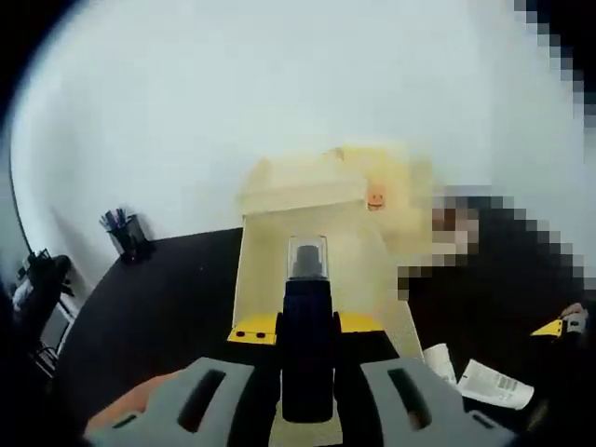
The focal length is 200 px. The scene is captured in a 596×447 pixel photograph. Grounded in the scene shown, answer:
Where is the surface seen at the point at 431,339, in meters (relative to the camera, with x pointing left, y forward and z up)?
(-0.145, 0.155, -0.129)

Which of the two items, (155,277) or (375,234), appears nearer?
(375,234)

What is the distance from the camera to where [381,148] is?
0.300 metres

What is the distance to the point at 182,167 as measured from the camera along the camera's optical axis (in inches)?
14.05

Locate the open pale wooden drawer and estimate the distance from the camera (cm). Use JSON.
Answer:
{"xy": [250, 279], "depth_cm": 16.0}

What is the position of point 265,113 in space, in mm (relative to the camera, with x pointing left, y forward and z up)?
(68, 329, 210)

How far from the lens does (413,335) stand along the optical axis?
103mm

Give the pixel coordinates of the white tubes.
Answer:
(484, 382)

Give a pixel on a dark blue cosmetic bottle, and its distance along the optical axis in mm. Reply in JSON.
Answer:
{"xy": [306, 298], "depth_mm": 105}

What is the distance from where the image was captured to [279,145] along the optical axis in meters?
0.361

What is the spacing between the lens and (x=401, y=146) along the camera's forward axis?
378mm

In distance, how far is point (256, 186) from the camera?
202 millimetres

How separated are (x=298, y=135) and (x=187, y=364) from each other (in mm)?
408

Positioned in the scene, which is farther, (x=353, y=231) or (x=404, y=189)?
(x=404, y=189)

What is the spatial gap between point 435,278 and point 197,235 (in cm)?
49.0

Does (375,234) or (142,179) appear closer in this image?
(375,234)

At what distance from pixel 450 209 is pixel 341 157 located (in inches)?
8.76

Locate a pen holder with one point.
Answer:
(127, 234)

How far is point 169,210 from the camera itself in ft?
1.312

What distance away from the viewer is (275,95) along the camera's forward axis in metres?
0.314

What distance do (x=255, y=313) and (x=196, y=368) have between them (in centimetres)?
9.4
